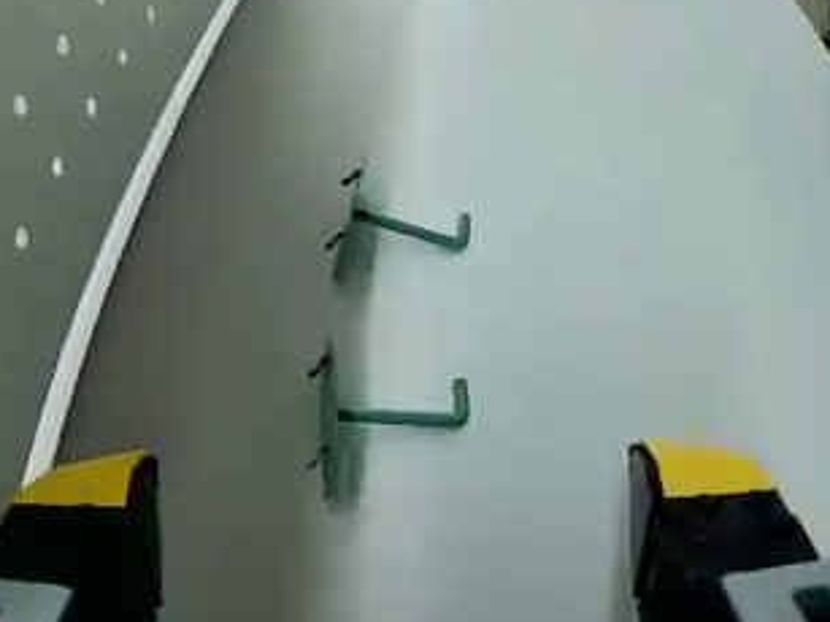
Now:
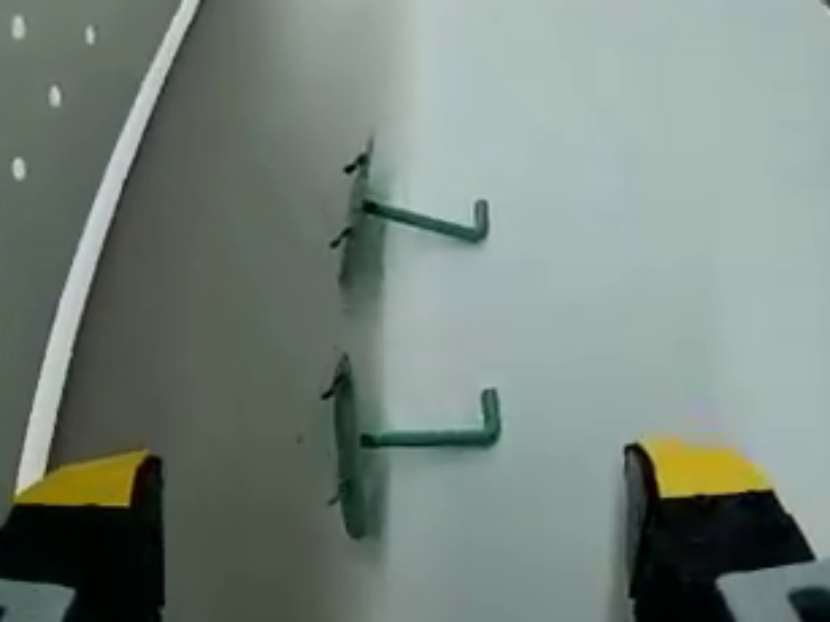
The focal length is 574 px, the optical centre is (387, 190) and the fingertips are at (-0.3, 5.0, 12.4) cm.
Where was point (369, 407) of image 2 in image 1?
[348, 387]
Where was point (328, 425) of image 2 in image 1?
[315, 402]
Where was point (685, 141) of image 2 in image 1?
[668, 164]
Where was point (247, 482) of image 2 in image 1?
[237, 450]
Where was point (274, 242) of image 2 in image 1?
[275, 245]
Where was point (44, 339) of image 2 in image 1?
[56, 349]
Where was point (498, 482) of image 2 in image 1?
[468, 462]
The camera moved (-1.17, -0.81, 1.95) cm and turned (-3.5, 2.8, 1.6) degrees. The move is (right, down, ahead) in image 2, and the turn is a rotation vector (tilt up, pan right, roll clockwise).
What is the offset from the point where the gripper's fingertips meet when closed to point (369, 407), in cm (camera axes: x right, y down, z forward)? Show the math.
Same point in image 1: (348, 387)
Lens distortion: small
Corrected for the turn = (348, 387) rotated by (3.5, -2.8, -1.6) degrees = (326, 351)
Parallax in y = 351 − 407 = -56 px
Pixels from centre = 351 − 190 = 161 px
Depth = (focal length × move down − pixels from centre × move ahead) / parallax = (574 × (-0.81) − 161 × 1.95) / (-56) = (-464.94 − 313.95) / (-56) = -778.89 / (-56) = 13.9 cm
Right of the camera ≈ -0.5 cm
Down from the camera ≈ 5.5 cm
From the fingertips = (right, down, depth) − fingertips = (-0.5, 5.5, 13.9) − (-0.3, 5.0, 12.4) = (-0.2, 0.5, 1.5) cm
Between the fingers? maybe
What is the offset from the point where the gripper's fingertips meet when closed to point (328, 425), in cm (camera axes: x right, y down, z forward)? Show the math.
Same point in image 1: (315, 402)
Lens distortion: small
Corrected for the turn = (315, 402) rotated by (3.5, -2.8, -1.6) degrees = (293, 367)
Parallax in y = 367 − 425 = -58 px
Pixels from centre = 367 − 190 = 177 px
Depth = (focal length × move down − pixels from centre × move ahead) / parallax = (574 × (-0.81) − 177 × 1.95) / (-58) = (-464.94 − 345.15) / (-58) = -810.09 / (-58) = 14.0 cm
Right of the camera ≈ -1.5 cm
Down from the camera ≈ 6.1 cm
From the fingertips = (right, down, depth) − fingertips = (-1.5, 6.1, 14.0) − (-0.3, 5.0, 12.4) = (-1.2, 1.1, 1.6) cm
Between the fingers? no
